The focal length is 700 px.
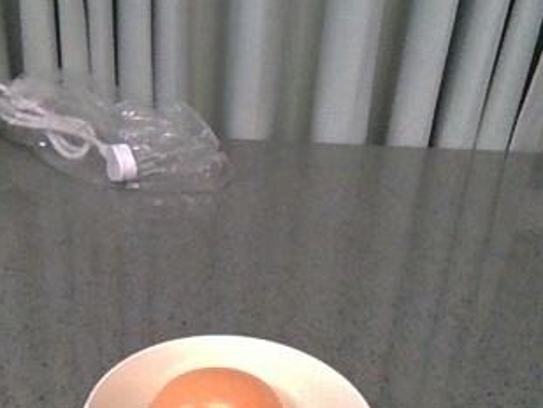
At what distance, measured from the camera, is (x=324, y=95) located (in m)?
0.746

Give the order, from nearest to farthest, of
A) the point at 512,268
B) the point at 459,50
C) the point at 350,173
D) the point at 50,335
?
the point at 50,335, the point at 512,268, the point at 350,173, the point at 459,50

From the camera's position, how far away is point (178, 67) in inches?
27.72

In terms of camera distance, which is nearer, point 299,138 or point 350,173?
point 350,173

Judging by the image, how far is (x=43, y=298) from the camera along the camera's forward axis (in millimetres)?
430

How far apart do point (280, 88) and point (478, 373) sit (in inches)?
16.68

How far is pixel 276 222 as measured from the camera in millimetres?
564

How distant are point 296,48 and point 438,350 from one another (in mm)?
408

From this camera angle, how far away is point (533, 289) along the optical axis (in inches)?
19.47

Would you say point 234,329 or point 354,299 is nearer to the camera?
point 234,329

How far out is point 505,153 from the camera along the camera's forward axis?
2.462ft

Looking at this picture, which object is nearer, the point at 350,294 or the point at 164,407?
the point at 164,407

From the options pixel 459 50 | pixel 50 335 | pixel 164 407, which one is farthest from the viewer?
pixel 459 50

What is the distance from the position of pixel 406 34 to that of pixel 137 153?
11.79 inches

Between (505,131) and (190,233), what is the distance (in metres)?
0.385

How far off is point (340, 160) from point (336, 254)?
200 millimetres

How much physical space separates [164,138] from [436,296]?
28.0 cm

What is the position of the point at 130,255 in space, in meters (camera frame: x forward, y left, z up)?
(0.493, 0.100, -0.037)

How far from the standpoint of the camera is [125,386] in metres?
0.297

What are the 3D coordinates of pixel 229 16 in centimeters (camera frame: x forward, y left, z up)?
(71.4, 4.4, 18.3)

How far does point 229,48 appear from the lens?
28.64 inches

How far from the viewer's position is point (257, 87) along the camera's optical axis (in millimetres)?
731

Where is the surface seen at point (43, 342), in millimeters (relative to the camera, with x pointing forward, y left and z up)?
(388, 132, -79)
